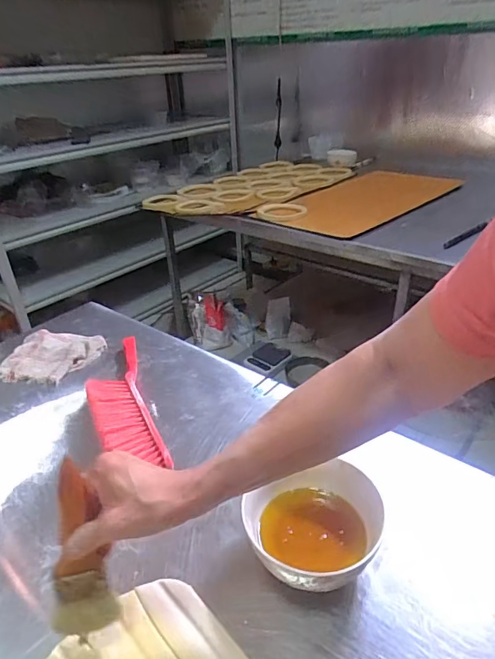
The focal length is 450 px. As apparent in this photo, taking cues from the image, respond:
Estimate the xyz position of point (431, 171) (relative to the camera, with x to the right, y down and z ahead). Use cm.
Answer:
(88.4, -75.7, 217.0)

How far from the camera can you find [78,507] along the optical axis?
39.5 centimetres

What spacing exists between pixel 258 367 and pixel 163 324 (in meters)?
0.97

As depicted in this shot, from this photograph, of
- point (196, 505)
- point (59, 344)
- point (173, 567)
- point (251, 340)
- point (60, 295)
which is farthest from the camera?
point (60, 295)

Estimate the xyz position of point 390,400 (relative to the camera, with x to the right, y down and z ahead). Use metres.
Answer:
(0.121, 0.060, 0.382)

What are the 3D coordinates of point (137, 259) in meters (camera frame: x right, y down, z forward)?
(-0.646, -0.412, 2.665)

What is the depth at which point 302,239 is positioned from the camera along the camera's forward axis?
1.45m

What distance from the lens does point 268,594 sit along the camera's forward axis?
1.591 ft

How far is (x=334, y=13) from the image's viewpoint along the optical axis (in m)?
2.42

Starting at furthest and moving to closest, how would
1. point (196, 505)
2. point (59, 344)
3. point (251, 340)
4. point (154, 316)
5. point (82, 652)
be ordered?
point (154, 316) > point (251, 340) > point (59, 344) > point (82, 652) > point (196, 505)

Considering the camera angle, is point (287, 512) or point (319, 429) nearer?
point (319, 429)

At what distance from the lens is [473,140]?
2.20 metres

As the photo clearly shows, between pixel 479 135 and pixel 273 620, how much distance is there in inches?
94.58

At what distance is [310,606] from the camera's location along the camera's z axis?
471 millimetres

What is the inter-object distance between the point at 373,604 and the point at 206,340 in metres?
1.66

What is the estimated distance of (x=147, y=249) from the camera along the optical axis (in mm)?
2685

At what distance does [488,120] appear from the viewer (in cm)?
219.6

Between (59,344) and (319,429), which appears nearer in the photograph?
(319,429)

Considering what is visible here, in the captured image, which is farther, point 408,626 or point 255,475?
point 408,626

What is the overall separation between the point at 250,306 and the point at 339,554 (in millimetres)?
1764

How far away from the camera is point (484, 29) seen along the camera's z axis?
2.07 m

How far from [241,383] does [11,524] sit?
39.6 centimetres

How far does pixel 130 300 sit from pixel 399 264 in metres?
1.90
